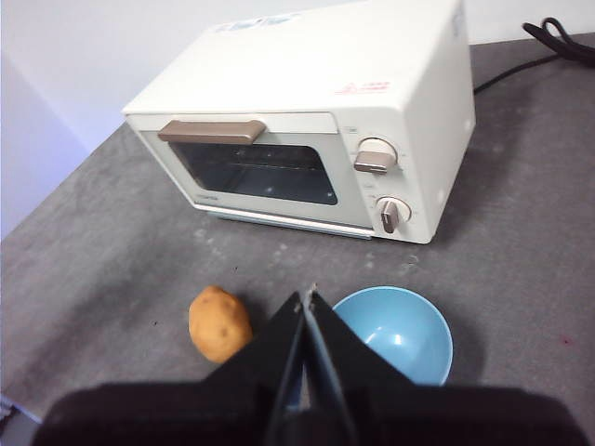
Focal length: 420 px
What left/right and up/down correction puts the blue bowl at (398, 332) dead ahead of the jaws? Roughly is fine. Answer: I'd say 9cm right and 18cm down.
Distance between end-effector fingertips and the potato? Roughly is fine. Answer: I'd put it at 32cm.
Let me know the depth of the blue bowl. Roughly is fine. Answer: 41cm from the camera.
